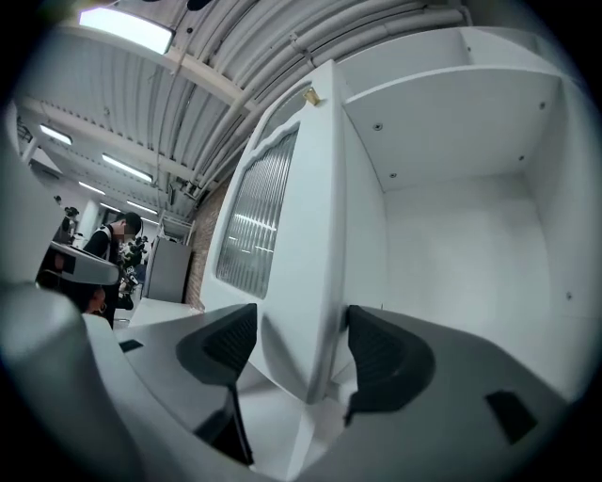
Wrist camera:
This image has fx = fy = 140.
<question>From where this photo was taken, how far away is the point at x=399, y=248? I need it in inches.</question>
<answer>10.1 inches from the camera.</answer>
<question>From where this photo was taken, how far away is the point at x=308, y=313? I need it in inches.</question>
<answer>3.4 inches from the camera.</answer>
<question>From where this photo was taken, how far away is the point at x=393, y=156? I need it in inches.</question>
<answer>8.3 inches from the camera.</answer>
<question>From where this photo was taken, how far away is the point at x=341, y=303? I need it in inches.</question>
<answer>3.4 inches from the camera.</answer>
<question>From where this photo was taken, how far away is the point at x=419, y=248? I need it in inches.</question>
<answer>9.1 inches from the camera.</answer>
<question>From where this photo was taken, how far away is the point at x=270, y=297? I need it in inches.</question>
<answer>4.4 inches from the camera.</answer>
